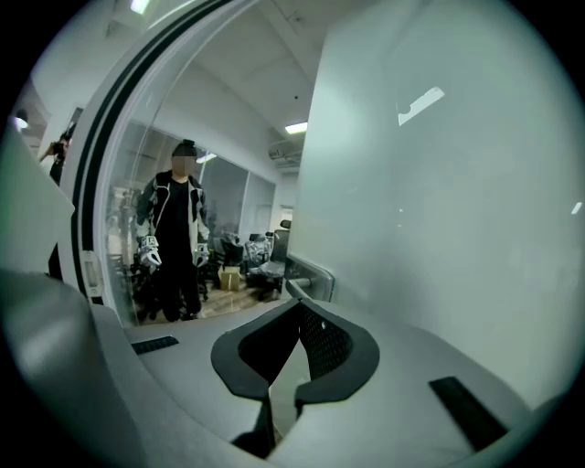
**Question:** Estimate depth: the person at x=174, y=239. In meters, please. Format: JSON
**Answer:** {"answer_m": 0.67}

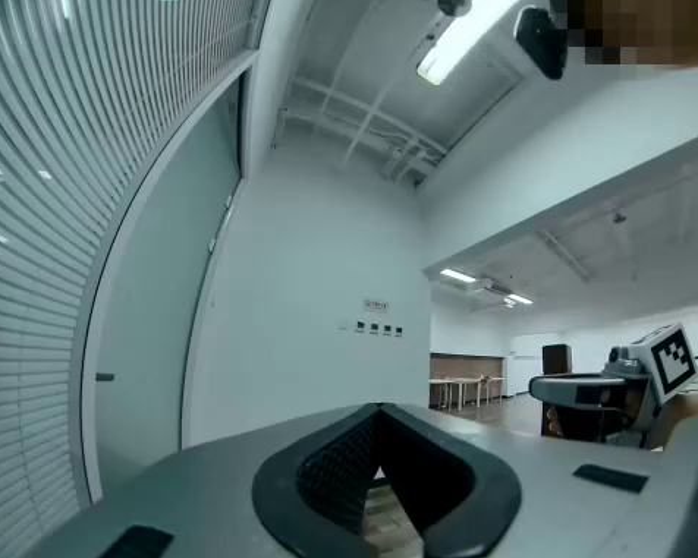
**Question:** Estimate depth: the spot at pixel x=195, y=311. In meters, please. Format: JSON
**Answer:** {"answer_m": 1.27}

